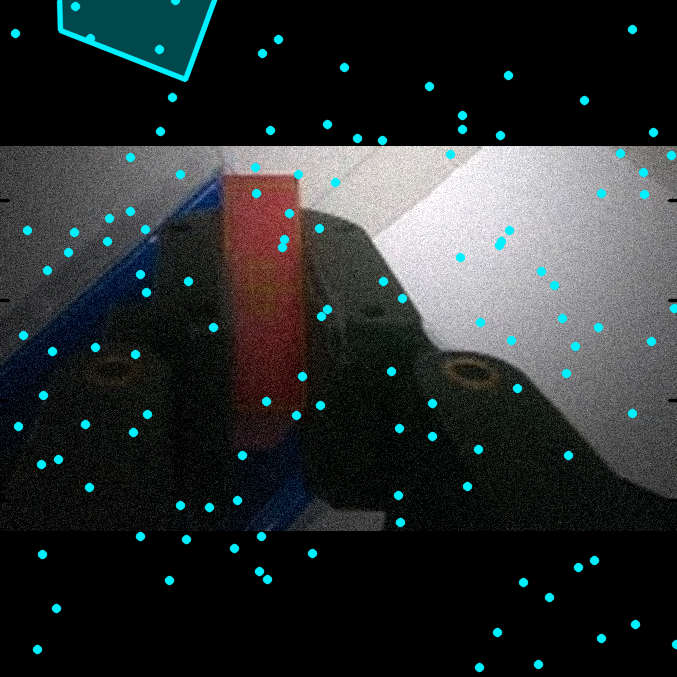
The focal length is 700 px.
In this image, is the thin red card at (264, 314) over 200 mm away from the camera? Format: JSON {"answer": false}
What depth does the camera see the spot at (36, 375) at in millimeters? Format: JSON {"answer_mm": 173}
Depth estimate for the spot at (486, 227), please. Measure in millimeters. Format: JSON {"answer_mm": 240}
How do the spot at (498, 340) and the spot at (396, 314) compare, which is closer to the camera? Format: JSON {"answer": "spot at (396, 314)"}
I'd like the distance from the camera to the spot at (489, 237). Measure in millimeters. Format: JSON {"answer_mm": 239}
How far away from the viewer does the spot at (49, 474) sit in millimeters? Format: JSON {"answer_mm": 60}
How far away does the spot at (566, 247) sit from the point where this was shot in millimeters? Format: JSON {"answer_mm": 245}
